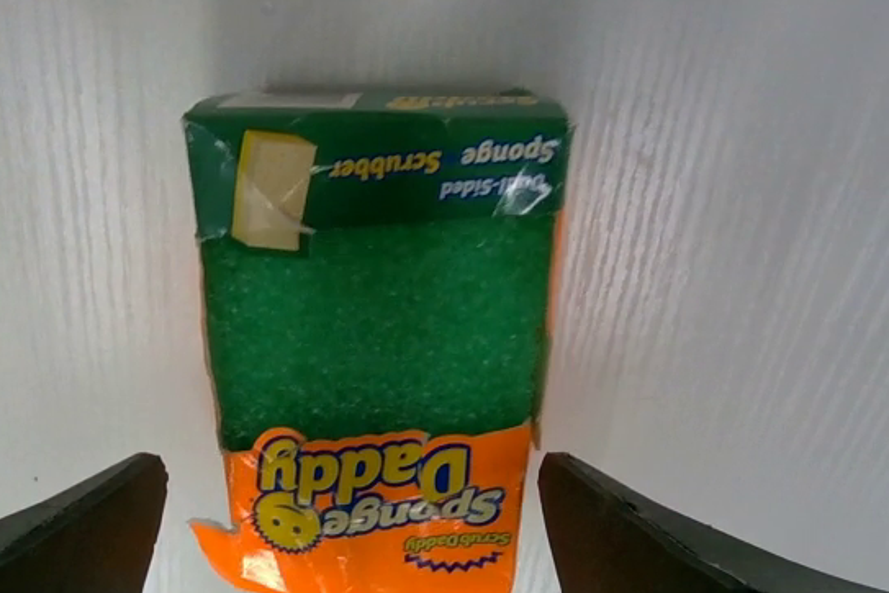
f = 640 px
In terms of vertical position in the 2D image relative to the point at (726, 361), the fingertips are further down.
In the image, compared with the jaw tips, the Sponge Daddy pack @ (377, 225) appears higher.
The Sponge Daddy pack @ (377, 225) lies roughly 2 in from the fingertips.
